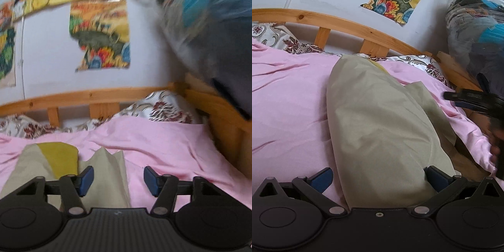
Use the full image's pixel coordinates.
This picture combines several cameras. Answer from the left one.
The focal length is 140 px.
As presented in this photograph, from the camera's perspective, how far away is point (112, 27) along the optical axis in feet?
1.695

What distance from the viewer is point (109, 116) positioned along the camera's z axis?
1.845ft

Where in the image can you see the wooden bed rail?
(86, 97)

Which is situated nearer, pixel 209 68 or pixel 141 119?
pixel 209 68

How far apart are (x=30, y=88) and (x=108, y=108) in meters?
0.421

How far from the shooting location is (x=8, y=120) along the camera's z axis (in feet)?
1.635

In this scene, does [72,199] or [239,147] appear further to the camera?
[239,147]

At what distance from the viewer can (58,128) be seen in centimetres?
55.6

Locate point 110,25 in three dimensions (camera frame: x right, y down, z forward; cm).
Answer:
(-6.1, -44.1, 51.4)

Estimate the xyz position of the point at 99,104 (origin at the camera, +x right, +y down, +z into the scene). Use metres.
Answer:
(-0.103, -0.082, 0.549)

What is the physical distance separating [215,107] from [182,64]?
13.20 inches

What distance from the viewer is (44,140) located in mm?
469

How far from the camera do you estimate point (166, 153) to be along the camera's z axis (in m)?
0.280

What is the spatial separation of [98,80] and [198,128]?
446mm

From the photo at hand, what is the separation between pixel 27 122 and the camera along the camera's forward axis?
0.539 metres

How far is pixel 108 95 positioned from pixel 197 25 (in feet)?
1.327

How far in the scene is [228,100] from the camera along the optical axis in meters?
0.201

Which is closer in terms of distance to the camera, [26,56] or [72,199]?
[72,199]
